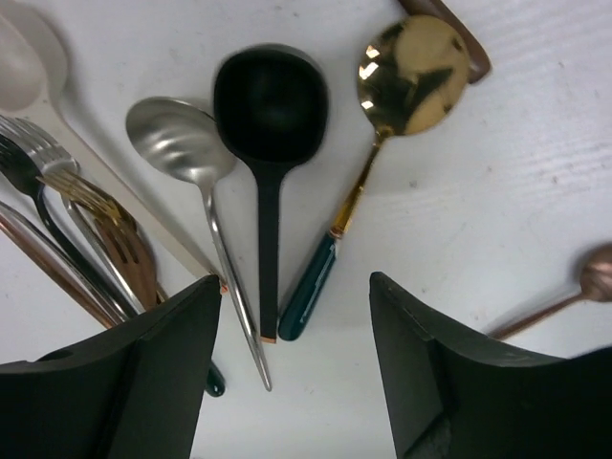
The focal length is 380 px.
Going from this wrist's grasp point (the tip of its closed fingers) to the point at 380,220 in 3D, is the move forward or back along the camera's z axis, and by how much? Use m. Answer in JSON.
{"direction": "forward", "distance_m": 0.039}

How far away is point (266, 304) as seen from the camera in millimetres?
222

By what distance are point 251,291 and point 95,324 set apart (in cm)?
13.6

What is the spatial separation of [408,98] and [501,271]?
0.338 ft

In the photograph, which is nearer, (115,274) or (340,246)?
(340,246)

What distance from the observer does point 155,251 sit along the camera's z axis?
0.226m

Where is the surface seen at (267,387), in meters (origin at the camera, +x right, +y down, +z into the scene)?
(-0.029, 0.113, 0.273)

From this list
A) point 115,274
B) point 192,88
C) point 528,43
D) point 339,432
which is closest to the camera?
point 528,43

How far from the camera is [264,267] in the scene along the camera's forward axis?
0.205 m

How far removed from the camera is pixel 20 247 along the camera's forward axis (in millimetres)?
240

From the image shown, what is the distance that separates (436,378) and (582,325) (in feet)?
0.590

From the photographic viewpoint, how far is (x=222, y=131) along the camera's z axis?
0.153 meters

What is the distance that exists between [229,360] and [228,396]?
4.3 centimetres

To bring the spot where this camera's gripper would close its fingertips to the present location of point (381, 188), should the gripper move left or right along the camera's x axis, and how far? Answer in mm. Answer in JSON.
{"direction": "right", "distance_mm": 40}

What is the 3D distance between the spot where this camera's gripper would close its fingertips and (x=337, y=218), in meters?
0.051

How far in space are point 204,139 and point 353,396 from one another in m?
0.199

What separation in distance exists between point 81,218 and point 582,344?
0.958 feet

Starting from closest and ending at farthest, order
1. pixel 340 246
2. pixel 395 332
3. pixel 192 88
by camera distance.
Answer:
pixel 395 332 < pixel 192 88 < pixel 340 246

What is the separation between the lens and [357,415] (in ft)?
0.901

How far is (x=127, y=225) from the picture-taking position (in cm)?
21.3

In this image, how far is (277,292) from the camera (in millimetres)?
217

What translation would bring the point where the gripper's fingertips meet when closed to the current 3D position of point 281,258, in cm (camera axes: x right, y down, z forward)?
(-1.0, -0.4, 6.3)

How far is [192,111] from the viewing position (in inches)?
6.53

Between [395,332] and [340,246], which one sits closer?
[395,332]

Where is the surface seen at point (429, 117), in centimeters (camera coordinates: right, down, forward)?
(4.9, -4.6, 15.0)

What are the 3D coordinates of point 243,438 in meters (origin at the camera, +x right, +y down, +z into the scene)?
(-0.055, 0.177, 0.322)

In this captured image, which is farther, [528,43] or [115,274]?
[115,274]
